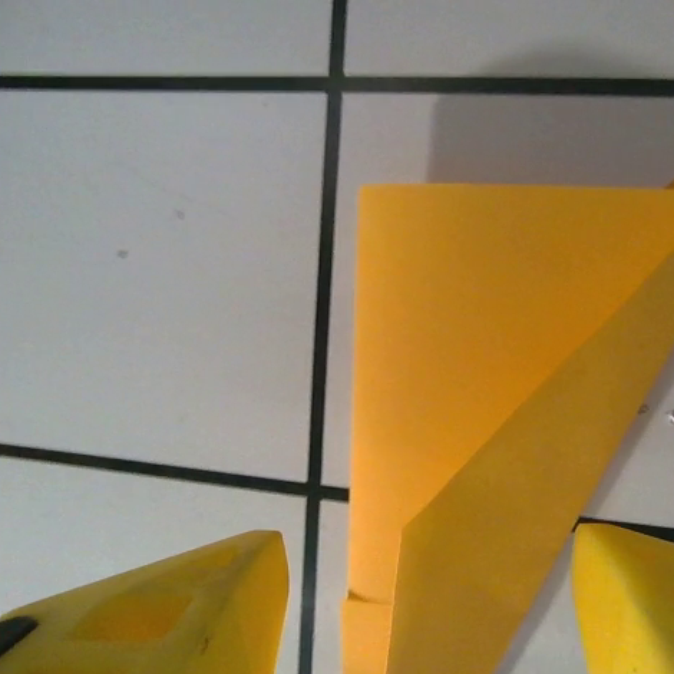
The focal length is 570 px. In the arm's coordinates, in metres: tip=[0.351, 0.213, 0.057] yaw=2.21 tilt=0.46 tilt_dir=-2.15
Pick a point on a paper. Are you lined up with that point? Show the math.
Paper: at (524, 311)
Going straight down, the gripper lands at: (439, 527)
Error right in the image ≈ 0.016 m
Error up in the image ≈ 0.042 m
Image right, in the arm's axes = (cos(yaw), sin(yaw)) = (cos(2.21), sin(2.21)) = (-0.597, 0.803)
Image up, in the arm's axes = (-sin(yaw), cos(yaw)) = (-0.803, -0.597)
Move = error right × image right + error up × image up = 0.016 × (-0.597, 0.803) + 0.042 × (-0.803, -0.597) = (-0.043, -0.012) m
Goal = tip + move = (0.351, 0.213) + (-0.043, -0.012) = (0.308, 0.201) m
Distance to move = √((-0.043)² + (-0.012)²) = 0.045 m
Lined up (within 0.02 m)? 0.045 ≥ 0.02, so no
